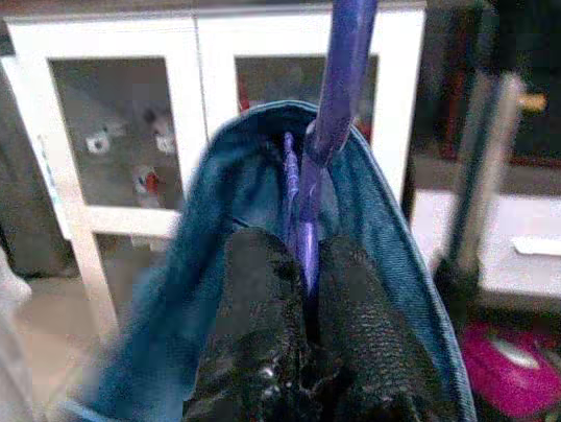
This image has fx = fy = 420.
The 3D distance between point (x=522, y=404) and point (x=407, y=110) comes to 25.3 in.
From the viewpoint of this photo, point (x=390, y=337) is 2.5 in away.
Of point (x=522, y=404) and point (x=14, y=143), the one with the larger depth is point (x=14, y=143).
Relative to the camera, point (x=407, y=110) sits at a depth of 27.3 in.
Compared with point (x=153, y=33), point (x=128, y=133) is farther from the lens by 8.4 in.
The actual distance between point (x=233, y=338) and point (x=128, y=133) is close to 36.9 in.
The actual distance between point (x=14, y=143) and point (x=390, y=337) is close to 54.6 in.
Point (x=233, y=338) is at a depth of 2.4 in.
